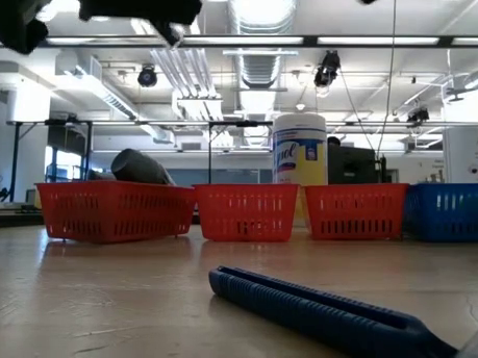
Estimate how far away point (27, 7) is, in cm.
18.8
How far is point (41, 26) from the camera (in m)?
0.223
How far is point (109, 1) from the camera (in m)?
0.244
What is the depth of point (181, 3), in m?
0.246
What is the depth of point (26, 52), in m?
0.210
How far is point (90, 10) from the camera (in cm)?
24.4
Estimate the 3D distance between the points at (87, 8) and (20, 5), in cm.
6.4
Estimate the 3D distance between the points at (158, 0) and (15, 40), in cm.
9.6
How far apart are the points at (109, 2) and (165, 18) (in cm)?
3.9
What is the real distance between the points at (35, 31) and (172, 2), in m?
0.092
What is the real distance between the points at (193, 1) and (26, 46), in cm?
11.9
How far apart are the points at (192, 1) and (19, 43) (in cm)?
12.2
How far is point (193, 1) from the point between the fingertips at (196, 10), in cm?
0.7
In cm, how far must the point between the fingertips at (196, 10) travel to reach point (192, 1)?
0.8
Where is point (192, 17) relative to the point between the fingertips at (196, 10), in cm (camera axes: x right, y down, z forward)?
-0.2, 0.7, -0.4
